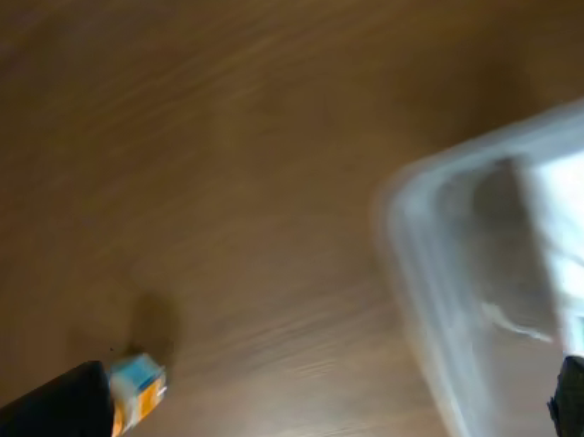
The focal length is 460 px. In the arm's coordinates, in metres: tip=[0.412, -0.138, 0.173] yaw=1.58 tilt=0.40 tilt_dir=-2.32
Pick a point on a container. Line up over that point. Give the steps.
Container: at (470, 241)
Going straight down, the gripper lands at: (426, 226)
Error right in the picture ≈ 0.024 m
Error up in the picture ≈ -0.007 m
Picture right, in the arm's axes = (cos(yaw), sin(yaw)) = (cos(1.58), sin(1.58)) = (-0.009, 1.000)
Picture up, in the arm's axes = (-sin(yaw), cos(yaw)) = (-1.000, -0.009)
Move = error right · picture right + error up · picture up = 0.024 · (-0.009, 1.000) + (-0.007) · (-1.000, -0.009) = (0.007, 0.024) m
Target = tip + move = (0.412, -0.138) + (0.007, 0.024) = (0.419, -0.114) m
Length of the move = √(0.007² + 0.024²) = 0.025 m
Lined up already (within 0.02 m)? 0.025 ≥ 0.02, so no
